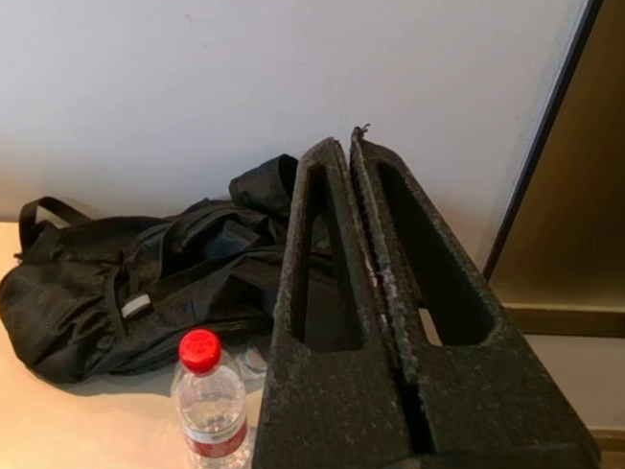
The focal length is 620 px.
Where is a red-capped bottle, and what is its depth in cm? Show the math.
Location: (212, 404)
Opposite edges: (179, 413), (247, 394)
Apparent size = √((247 − 179)² + (413 − 394)²) = 71 px
Real size ≈ 5.7 cm
Depth = focal length × real size / apparent size = 620 × 5.7 / 71 = 49.8 cm
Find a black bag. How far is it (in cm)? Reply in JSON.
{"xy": [136, 289], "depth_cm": 66.9}
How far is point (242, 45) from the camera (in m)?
0.624
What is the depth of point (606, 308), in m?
1.005
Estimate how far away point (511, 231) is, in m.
0.836
